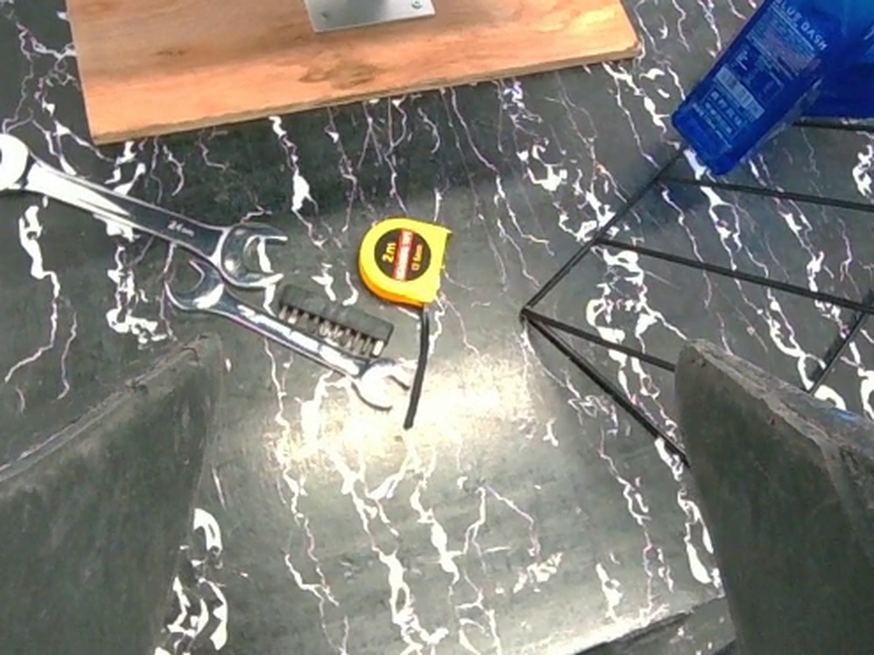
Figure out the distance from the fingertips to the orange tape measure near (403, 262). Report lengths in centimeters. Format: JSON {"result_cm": 37.5}
